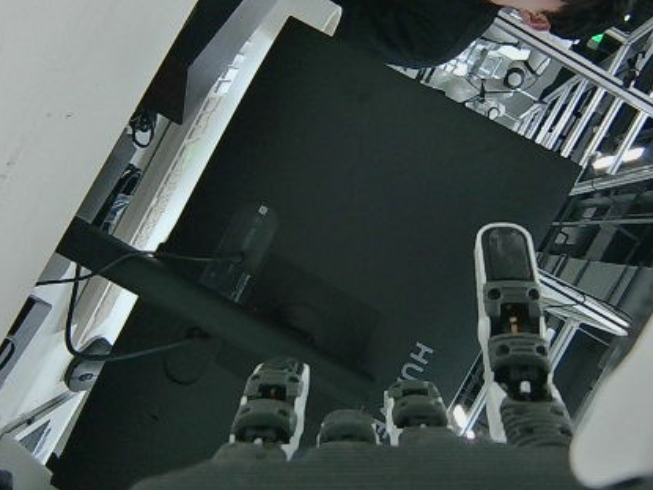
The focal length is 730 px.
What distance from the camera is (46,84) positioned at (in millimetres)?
384

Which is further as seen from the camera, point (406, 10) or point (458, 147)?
point (406, 10)

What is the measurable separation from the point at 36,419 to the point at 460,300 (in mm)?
607

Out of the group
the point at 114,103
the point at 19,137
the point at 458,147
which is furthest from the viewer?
the point at 458,147

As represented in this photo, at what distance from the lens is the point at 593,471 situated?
9.0 cm

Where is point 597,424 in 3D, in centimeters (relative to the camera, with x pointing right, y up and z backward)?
(3.4, -2.3, -9.1)

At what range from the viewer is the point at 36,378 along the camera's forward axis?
899 millimetres

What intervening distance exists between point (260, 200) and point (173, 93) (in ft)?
0.433

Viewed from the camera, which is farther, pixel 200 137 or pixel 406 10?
pixel 406 10

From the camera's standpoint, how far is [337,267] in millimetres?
680

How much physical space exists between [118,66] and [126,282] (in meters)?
0.209

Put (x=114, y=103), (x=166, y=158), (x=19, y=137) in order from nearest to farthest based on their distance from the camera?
(x=19, y=137)
(x=114, y=103)
(x=166, y=158)

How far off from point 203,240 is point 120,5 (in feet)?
1.039

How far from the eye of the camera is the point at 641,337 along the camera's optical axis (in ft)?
0.312

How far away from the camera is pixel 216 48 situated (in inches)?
24.77

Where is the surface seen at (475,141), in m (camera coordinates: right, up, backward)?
(0.137, 0.095, -0.663)

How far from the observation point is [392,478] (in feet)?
0.321

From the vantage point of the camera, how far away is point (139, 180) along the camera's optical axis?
2.646ft

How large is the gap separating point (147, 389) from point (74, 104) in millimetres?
366

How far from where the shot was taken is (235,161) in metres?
0.697

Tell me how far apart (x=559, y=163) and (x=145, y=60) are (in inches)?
14.73

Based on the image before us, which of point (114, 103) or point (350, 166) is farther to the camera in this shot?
point (350, 166)

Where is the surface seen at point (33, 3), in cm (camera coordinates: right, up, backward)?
(-13.2, 10.9, -33.5)
